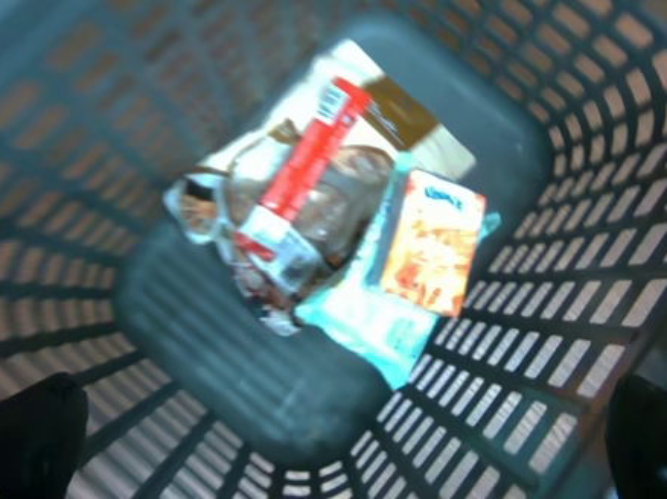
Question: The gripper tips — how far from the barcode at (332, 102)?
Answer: 340 mm away.

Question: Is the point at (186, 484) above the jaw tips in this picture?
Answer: No.

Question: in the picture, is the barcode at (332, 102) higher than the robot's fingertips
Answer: Yes.

